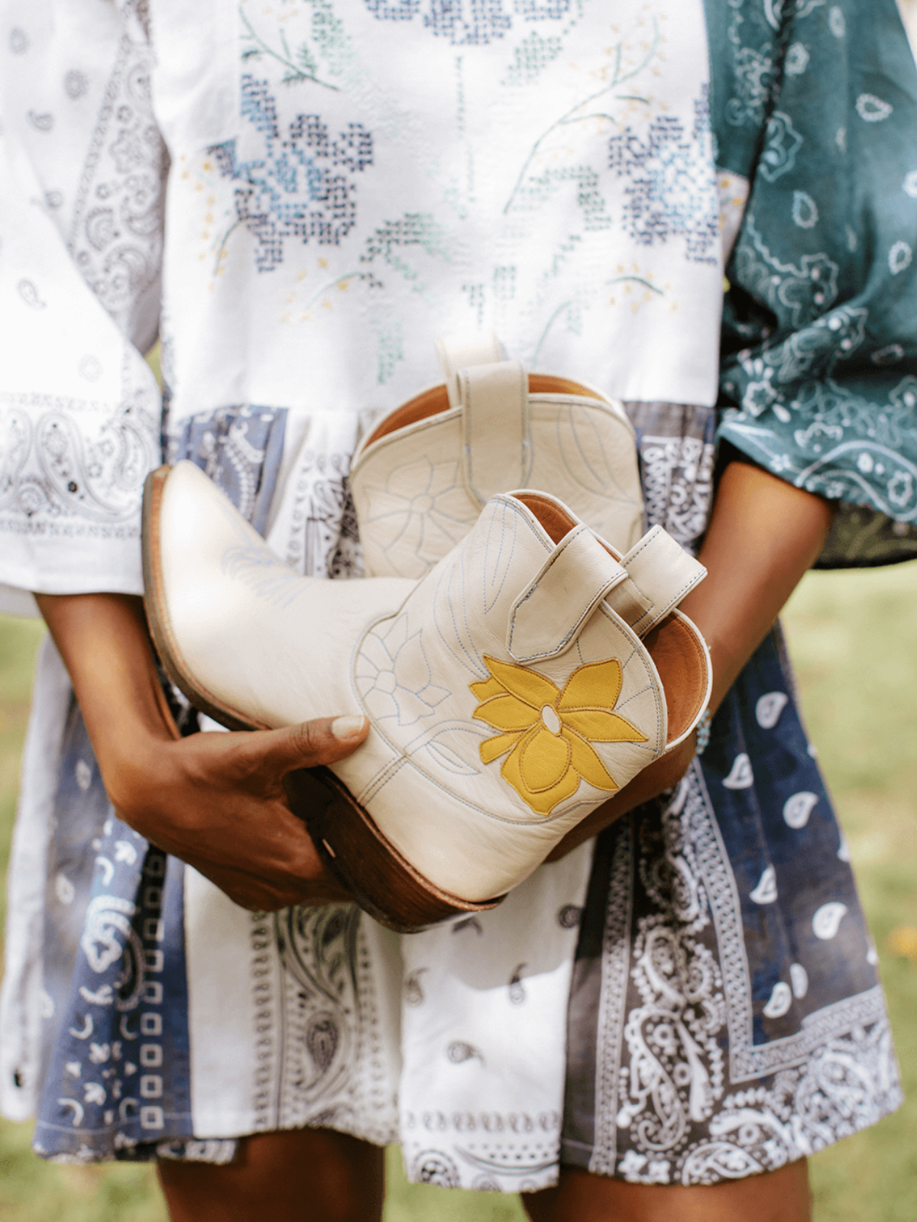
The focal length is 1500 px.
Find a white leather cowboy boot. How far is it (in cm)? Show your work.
Pixel: (433, 682)
Opposite edges: (150, 619), (682, 736)
Size in pixels = √((682 - 150)² + (736 - 619)²) = 545 px
Physical size ≈ 27.0 cm
Distance = focal length × physical size / size in pixels = 1500 × 27.0 / 545 = 74.3 cm
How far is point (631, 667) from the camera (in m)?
0.686
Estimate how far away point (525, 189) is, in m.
0.866
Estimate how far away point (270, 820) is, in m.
0.793
